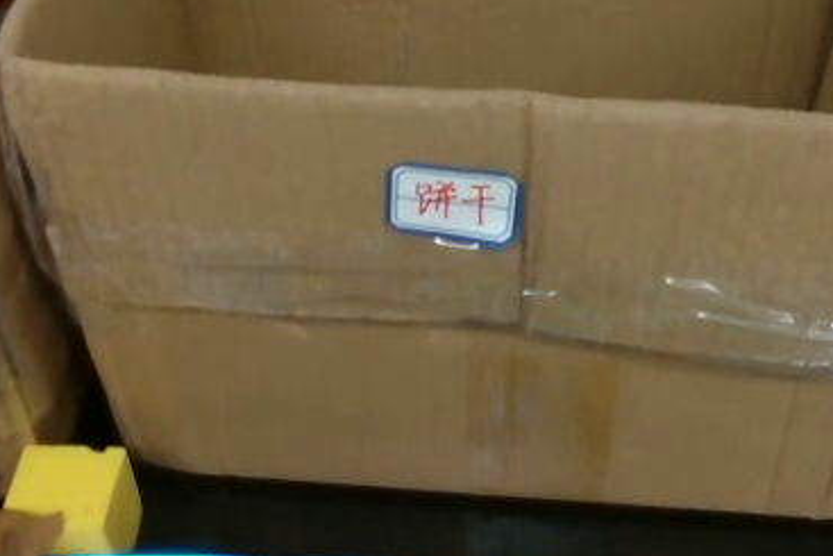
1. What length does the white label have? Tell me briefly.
The longest measurement of the white label is around 3.7 centimeters.
